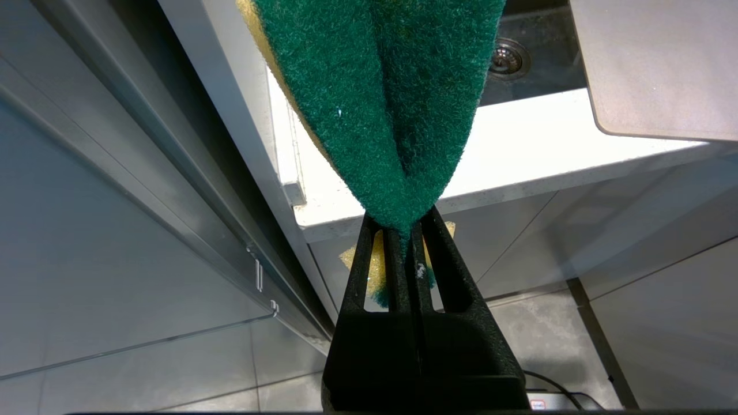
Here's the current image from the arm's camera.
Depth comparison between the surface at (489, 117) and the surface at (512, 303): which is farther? surface at (512, 303)
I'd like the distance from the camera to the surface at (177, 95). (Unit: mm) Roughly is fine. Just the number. 214
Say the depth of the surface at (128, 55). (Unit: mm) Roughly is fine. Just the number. 170
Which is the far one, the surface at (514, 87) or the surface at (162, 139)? surface at (514, 87)
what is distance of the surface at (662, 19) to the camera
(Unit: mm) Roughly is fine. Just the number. 478
